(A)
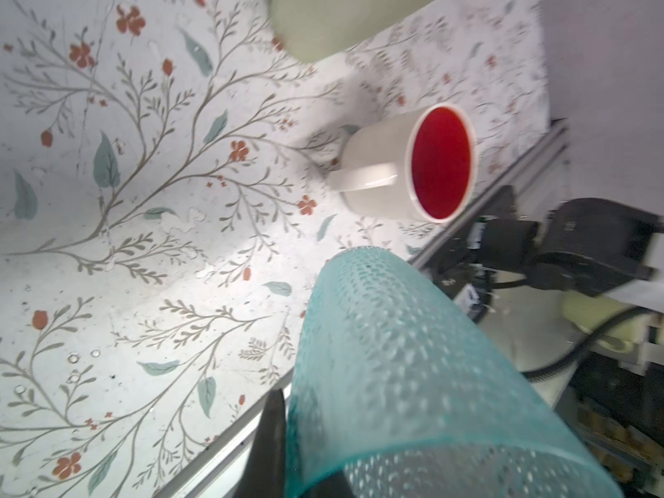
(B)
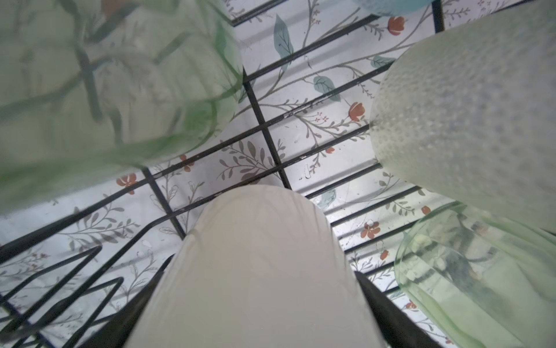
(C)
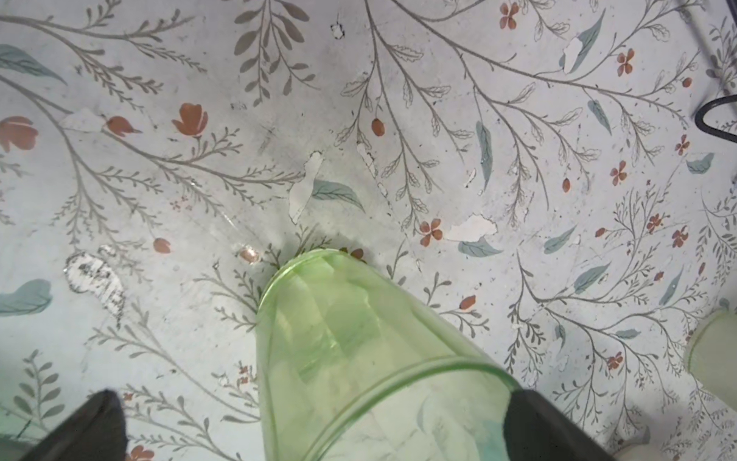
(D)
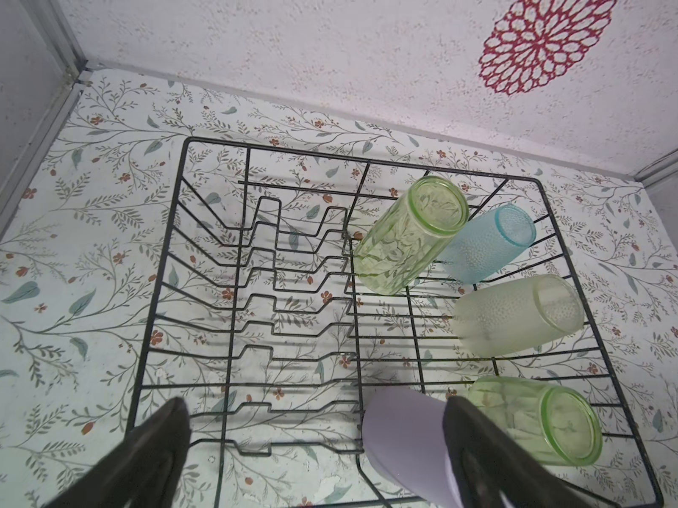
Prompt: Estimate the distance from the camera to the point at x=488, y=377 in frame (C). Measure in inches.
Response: 5.1 inches

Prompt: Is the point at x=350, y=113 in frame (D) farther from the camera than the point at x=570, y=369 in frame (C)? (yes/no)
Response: yes

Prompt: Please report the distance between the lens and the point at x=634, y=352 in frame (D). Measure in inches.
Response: 19.1 inches

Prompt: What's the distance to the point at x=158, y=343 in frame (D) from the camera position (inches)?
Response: 12.3 inches

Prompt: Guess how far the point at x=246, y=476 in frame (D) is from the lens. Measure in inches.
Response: 11.4 inches

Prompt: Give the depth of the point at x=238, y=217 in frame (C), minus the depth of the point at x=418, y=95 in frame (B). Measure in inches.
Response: 3.3 inches

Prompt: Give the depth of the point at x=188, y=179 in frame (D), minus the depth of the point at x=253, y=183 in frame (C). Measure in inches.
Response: 9.2 inches

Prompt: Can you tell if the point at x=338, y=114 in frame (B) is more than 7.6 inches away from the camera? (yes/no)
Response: no

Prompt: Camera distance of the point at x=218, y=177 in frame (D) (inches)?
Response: 16.3 inches

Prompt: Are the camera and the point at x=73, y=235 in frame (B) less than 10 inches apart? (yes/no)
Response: yes

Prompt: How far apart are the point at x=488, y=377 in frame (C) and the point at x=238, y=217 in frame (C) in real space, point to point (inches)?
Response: 4.2 inches

